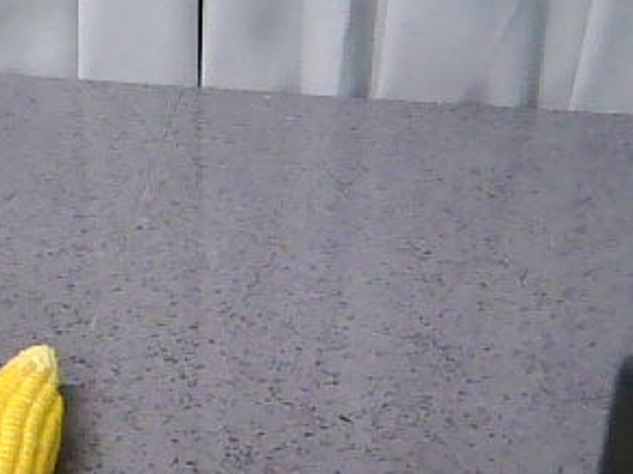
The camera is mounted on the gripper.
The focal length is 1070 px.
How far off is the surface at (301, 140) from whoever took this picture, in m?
0.714 m
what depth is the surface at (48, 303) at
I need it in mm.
528 mm
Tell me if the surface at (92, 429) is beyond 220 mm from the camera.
yes
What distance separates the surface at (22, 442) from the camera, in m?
0.383 m
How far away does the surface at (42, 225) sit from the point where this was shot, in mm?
591 mm
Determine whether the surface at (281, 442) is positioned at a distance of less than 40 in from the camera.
yes
